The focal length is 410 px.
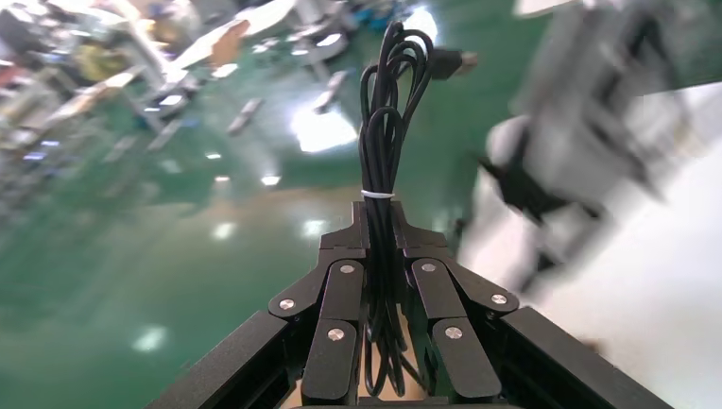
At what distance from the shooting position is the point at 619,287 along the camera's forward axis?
3.684ft

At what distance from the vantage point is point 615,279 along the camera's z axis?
1.14 m

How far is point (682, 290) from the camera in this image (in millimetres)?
1045

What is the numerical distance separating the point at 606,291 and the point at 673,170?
0.48 metres

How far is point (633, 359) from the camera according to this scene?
0.99 meters

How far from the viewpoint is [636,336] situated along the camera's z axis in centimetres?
102.0

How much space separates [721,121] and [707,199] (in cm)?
31.9

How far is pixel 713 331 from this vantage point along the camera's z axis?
0.96 meters

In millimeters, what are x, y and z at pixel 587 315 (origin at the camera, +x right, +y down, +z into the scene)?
(606, 297, 1110)

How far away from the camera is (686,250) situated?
1.11m

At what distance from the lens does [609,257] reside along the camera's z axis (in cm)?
119.4

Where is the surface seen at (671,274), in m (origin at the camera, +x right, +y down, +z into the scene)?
(0.809, 0.183, 1.084)

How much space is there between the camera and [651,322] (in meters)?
1.03

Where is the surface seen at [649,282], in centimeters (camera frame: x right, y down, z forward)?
(76.0, 20.7, 109.3)
